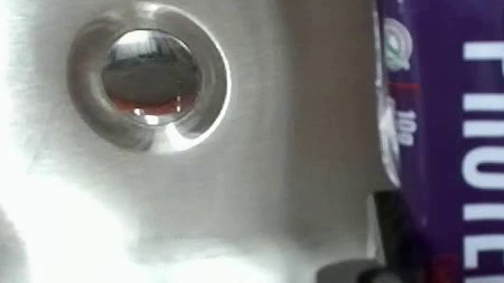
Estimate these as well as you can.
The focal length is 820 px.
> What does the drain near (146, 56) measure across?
6.9 centimetres
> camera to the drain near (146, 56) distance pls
34.9 centimetres
